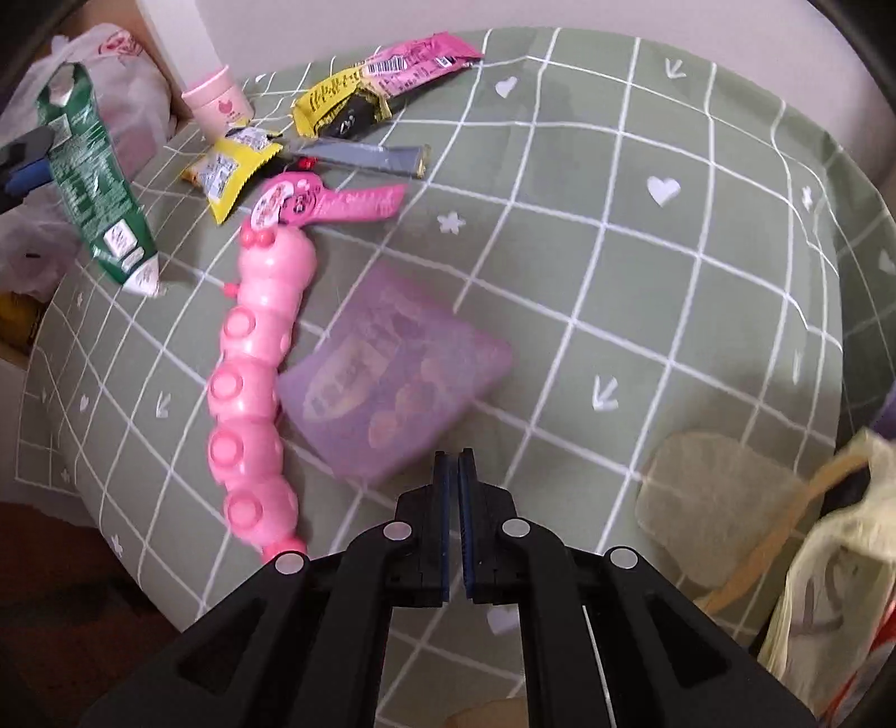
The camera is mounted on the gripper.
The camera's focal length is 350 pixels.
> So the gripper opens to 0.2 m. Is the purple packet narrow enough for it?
Yes.
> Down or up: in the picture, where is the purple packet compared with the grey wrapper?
Down.
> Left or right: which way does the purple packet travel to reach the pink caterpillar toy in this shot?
Left.
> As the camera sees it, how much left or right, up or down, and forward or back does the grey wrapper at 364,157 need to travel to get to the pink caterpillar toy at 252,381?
0.03 m left, 0.13 m down, 0.04 m back.
